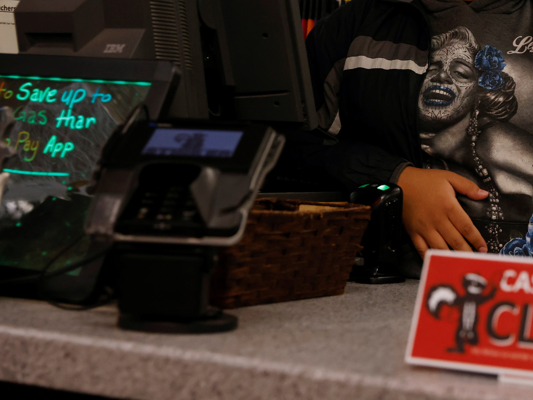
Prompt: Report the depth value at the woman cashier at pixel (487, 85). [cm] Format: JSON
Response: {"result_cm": 173.1}

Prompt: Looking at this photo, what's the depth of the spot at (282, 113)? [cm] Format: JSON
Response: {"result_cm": 151.2}

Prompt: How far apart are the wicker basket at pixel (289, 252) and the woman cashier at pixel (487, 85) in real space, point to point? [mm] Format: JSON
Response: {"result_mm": 522}

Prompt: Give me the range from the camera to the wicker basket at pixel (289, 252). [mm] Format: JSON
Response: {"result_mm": 1296}

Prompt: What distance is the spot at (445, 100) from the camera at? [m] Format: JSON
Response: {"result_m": 1.742}

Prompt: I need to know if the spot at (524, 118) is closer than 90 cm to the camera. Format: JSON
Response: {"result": false}

